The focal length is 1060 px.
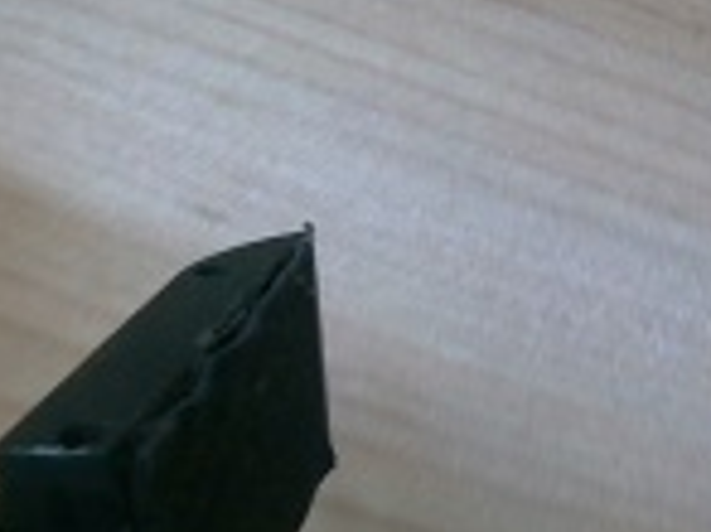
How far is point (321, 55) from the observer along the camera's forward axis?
139 millimetres

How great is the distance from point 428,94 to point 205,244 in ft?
0.107

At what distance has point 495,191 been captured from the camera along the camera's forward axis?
0.130 meters

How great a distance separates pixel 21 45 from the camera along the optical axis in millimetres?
147

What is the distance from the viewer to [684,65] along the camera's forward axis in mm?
128

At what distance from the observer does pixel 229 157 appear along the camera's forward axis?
5.42 inches

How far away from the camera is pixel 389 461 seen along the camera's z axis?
12.5cm

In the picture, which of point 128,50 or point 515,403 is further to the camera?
point 128,50

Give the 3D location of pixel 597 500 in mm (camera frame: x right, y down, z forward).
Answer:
(27, 27, 118)

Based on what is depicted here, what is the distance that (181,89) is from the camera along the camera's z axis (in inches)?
5.56

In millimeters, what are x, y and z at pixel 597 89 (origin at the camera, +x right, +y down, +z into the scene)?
(30, -22, 130)

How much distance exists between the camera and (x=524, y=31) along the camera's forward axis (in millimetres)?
134

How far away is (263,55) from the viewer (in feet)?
0.460

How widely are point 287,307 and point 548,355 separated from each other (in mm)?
45

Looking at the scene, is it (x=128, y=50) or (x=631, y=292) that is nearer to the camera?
(x=631, y=292)

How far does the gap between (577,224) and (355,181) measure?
0.028 metres

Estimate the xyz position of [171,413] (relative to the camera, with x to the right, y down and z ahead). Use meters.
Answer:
(-0.011, 0.009, 0.072)

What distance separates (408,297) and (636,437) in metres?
0.032

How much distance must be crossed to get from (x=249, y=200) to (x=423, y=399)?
0.033 meters

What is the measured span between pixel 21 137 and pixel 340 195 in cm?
4.1
